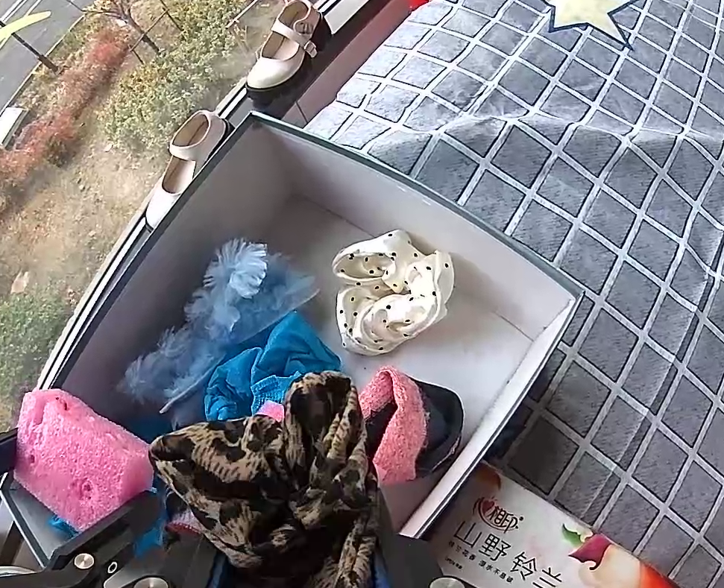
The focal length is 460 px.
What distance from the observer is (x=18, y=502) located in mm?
199

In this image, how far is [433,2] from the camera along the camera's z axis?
390 mm

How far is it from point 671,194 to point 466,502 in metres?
0.281

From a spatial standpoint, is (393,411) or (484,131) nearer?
(393,411)

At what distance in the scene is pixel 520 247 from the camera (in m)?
0.203

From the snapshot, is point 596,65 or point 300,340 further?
point 596,65

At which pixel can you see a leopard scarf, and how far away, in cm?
[288,492], 9.1 cm

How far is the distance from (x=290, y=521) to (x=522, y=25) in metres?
0.442

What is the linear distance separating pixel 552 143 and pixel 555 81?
81 millimetres

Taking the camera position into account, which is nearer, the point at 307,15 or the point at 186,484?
the point at 186,484

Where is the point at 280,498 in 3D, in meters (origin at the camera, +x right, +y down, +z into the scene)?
(-0.017, 0.043, 0.090)

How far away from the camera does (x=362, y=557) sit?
0.273 feet

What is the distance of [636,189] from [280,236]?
0.889 feet

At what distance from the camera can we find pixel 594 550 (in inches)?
7.18

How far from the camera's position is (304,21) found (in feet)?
2.616

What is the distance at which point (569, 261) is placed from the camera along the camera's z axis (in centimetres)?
29.3

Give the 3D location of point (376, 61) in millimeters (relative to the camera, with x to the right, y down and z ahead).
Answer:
(19, -211, 378)

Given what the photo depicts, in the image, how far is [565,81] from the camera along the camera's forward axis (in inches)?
13.28
